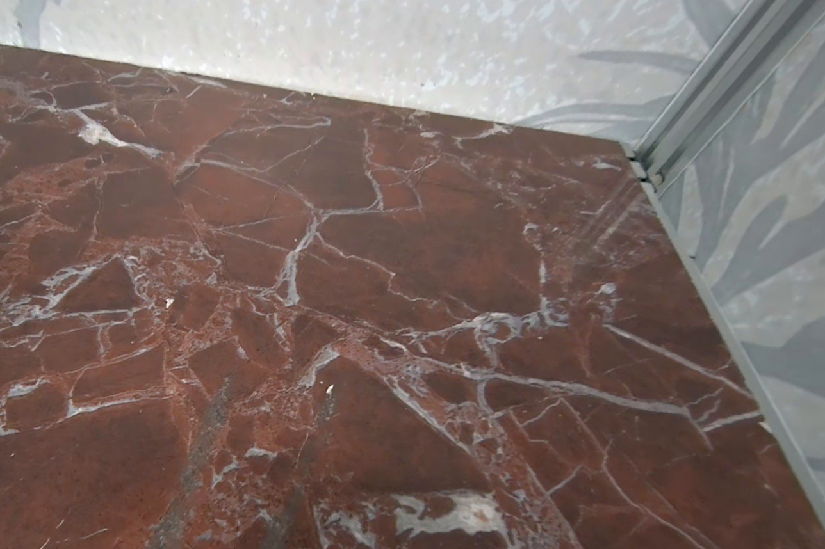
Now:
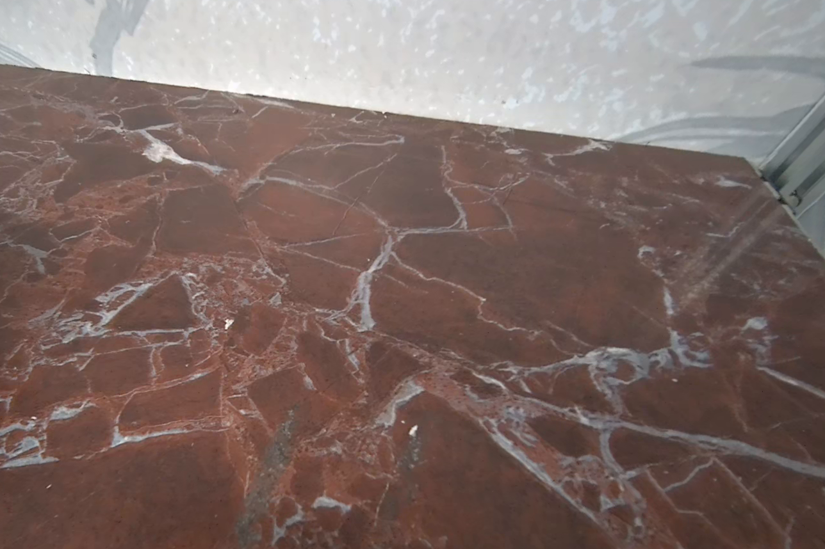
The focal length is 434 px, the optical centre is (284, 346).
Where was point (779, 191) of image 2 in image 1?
[646, 170]
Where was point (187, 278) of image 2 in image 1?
[129, 260]
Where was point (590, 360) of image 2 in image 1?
[476, 324]
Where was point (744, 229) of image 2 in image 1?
[609, 207]
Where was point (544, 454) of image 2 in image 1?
[433, 403]
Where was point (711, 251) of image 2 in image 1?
[581, 227]
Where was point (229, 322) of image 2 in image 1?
[170, 301]
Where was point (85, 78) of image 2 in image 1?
[12, 50]
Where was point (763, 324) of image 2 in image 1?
[613, 288]
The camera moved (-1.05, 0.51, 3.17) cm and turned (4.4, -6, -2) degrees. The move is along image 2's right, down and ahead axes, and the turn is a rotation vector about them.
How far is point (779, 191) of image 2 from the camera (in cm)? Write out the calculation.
In image 1: (646, 170)
Lens distortion: small, but non-square pixels can throw off triangulation
Depth ≈ 35.4 cm
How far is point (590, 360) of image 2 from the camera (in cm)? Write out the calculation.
In image 1: (476, 324)
Lens distortion: small
Corrected for the turn = (476, 324) rotated by (-4.4, 6, 2) degrees = (533, 365)
Disparity in x = 533 - 590 = -57 px
Pixels from centre = 533 - 284 = 249 px
Depth = (focal length · move right - pixels from centre · move ahead) / disparity = (434 · (-1.05) - 249 · 3.17) / (-57) = (-455.7 - 789.33) / (-57) = -1245.03 / (-57) = 21.8 cm
